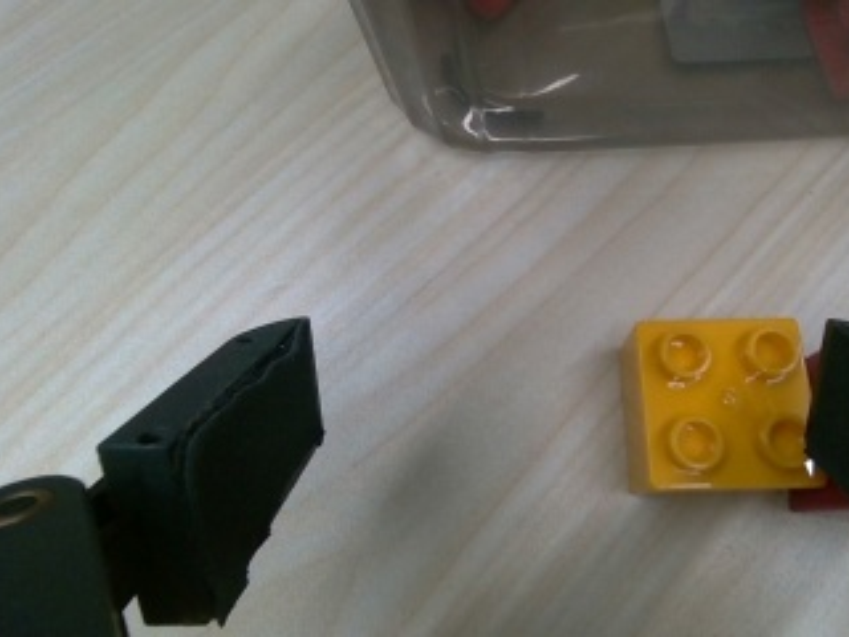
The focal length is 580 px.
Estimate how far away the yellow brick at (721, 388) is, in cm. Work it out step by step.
True span ≈ 3.0 cm
Endpoints: (719, 322), (725, 487)
Span in pixels = √((725 − 719)² + (487 − 322)²) = 165 px
Depth = focal length × true span ÷ span in pixels = 580 × 3.0 ÷ 165 = 10.5 cm
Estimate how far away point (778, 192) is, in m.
0.142
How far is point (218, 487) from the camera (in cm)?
6.6
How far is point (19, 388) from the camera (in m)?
0.128
